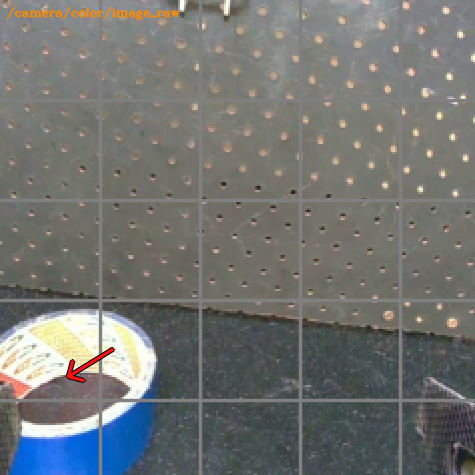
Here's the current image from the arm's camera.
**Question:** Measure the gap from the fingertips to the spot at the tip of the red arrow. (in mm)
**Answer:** 220 millimetres

